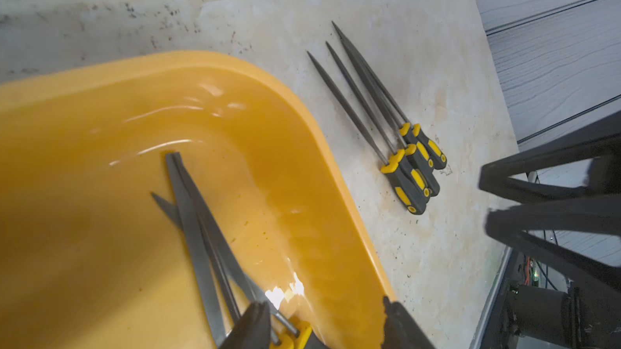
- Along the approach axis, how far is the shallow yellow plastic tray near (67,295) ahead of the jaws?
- 7 mm
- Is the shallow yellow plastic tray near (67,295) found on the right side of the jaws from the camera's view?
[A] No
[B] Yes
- A
